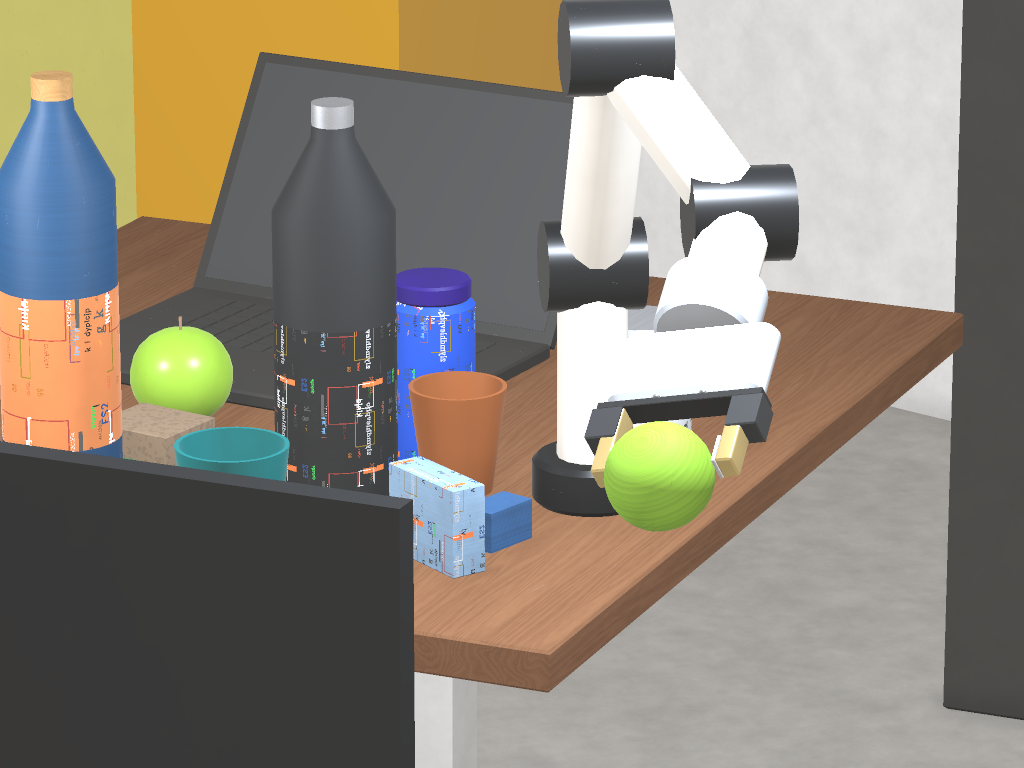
**Question:** Before the grasp: does the cup at x=459, y=421 fit within a 0.03 meters grip aperture? Write 1 for yes and 0 for no.
**Answer:** 0

**Question:** What's the camera's distance to the box at x=442, y=515? A rough figure will do.
**Answer:** approx. 3.3 meters

**Question:** Camera-to-cup at x=459, y=421 range? A rough figure will do.
**Answer:** approx. 3.5 meters

**Question:** Camera distance of the bottle at x=335, y=311? A rough figure will do.
**Answer:** approx. 3.3 meters

